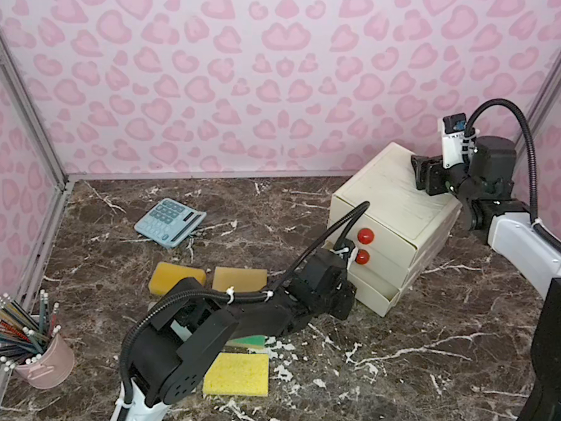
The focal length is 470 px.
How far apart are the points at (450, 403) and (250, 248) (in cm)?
51.2
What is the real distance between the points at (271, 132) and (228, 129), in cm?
10.6
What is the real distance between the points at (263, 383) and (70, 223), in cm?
61.9
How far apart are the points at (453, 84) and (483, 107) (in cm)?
38.0
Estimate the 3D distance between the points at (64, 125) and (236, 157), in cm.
43.4
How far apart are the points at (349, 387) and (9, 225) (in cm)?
81.5
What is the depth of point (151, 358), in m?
0.548
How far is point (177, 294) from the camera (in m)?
0.577
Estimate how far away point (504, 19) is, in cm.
95.5
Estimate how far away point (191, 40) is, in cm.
99.1
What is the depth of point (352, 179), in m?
0.915
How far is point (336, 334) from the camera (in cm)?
94.6
